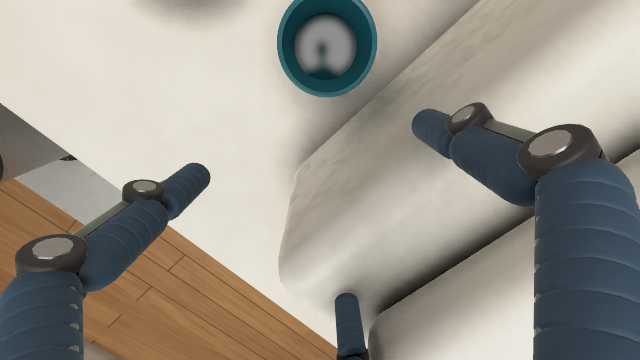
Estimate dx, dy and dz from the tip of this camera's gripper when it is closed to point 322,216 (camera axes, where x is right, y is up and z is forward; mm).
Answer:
(0, -8, 28)

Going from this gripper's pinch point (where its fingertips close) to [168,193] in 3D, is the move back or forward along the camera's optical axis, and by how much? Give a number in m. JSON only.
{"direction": "back", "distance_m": 0.045}

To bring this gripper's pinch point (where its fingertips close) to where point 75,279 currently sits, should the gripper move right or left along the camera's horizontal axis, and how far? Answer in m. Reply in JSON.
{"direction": "left", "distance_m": 0.067}

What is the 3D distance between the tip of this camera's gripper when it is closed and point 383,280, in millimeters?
65

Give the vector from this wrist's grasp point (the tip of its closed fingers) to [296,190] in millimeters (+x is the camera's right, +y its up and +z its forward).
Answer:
(-25, 6, 119)

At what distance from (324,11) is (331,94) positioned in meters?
0.118

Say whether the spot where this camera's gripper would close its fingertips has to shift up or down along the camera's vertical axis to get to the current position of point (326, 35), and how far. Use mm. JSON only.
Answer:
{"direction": "up", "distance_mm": 172}

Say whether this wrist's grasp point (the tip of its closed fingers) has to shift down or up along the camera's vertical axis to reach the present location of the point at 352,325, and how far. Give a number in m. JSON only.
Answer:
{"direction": "down", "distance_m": 0.067}

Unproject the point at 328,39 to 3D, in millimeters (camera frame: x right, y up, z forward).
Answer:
(9, 152, 312)

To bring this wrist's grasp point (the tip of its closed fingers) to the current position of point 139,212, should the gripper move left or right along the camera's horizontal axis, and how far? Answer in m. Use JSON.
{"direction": "left", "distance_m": 0.067}

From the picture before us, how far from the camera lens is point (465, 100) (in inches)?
6.38

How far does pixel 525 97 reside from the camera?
0.469ft

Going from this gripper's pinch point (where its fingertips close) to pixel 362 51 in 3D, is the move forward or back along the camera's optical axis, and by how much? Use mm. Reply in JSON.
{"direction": "forward", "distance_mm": 108}

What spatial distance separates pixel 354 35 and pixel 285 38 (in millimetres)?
100

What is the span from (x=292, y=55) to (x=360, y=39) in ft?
0.227

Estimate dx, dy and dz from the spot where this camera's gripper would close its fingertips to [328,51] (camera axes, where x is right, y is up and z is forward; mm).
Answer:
(8, 158, 150)

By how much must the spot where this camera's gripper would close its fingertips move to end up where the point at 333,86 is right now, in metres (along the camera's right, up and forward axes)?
(0.011, 0.106, 0.107)

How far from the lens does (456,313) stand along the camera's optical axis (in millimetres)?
146

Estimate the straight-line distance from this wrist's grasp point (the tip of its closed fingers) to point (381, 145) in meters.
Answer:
0.071

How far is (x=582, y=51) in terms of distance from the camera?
0.135 m
